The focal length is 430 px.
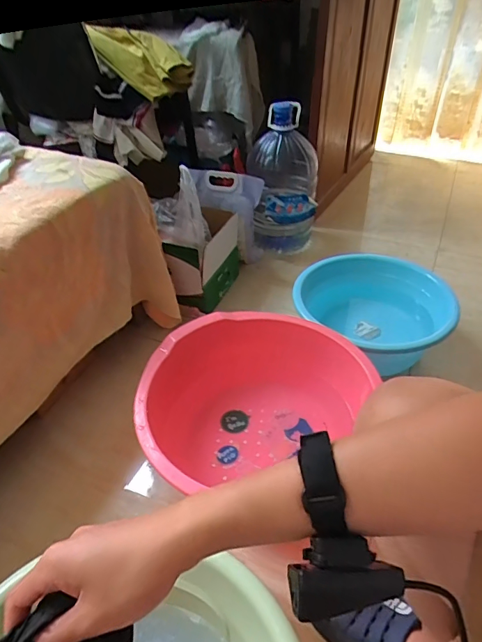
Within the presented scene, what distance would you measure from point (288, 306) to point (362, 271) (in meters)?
0.317

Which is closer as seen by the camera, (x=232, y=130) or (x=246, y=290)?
(x=246, y=290)

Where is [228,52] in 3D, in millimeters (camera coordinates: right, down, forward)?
(-47, -974, 1566)

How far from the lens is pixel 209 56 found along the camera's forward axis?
1.571 metres

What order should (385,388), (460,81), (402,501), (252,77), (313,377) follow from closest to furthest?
1. (402,501)
2. (385,388)
3. (313,377)
4. (252,77)
5. (460,81)

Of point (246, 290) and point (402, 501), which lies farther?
point (246, 290)

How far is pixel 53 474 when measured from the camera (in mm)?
955

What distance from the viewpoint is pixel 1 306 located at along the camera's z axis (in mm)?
793

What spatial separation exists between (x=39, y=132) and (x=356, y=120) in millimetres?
1364

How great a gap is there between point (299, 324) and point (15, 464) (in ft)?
2.337

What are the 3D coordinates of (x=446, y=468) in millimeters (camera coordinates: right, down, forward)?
(129, 93, 272)

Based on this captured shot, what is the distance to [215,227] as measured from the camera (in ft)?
4.430

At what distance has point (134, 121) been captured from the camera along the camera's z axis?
49.86 inches

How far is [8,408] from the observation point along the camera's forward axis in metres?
0.869

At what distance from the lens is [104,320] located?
1066 millimetres

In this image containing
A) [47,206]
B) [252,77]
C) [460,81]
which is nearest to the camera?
[47,206]

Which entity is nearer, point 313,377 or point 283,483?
point 283,483

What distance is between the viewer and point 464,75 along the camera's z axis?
2.154 m

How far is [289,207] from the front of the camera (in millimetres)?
1509

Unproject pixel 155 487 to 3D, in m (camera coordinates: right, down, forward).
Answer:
(-0.176, 0.343, 0.890)

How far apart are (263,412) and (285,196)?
799 mm

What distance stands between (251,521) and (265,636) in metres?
0.374

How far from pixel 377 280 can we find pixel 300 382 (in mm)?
464
